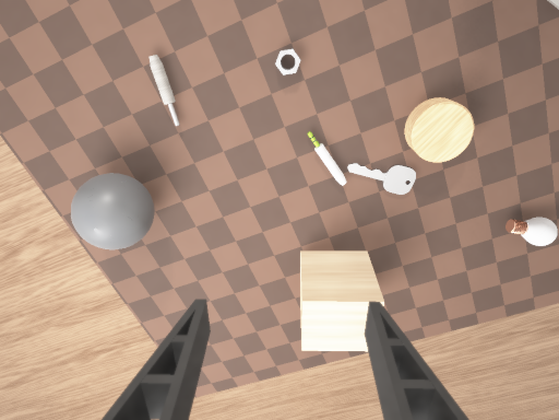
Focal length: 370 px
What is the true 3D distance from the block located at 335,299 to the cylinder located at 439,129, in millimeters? Around 148mm, point to point.
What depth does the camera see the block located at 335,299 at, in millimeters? Roughly 280mm.
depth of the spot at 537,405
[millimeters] Roughly 1405mm.
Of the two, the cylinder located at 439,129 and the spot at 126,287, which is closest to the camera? Looks like the cylinder located at 439,129.
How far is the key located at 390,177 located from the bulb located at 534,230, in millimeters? 127mm or so.
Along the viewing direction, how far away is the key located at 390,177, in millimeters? Maybe 305mm.
